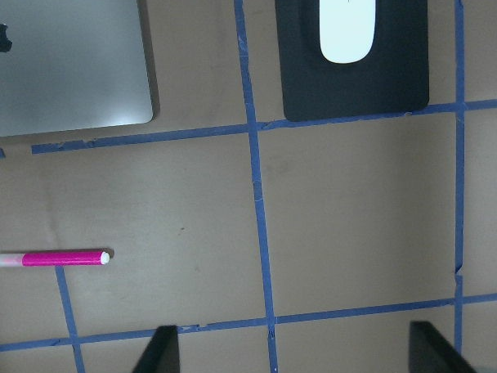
What lateral offset do the fingertips have to make up to be aligned with the mouse located at 347,31?
3.0 in right
